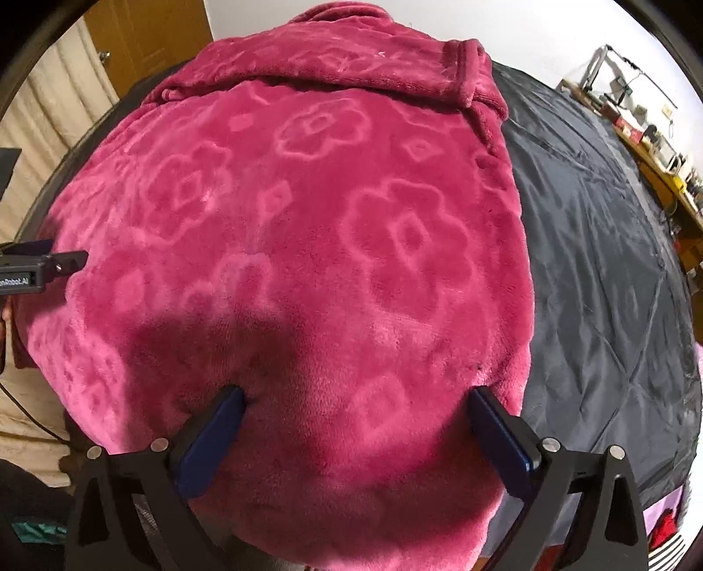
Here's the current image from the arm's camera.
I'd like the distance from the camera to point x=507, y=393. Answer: 3.7in
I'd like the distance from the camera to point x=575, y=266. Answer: 5.3in
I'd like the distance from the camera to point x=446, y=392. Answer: 3.8in
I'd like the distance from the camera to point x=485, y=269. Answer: 4.5in
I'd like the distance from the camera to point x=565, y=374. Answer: 4.4in
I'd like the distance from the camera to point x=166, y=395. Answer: 3.7in
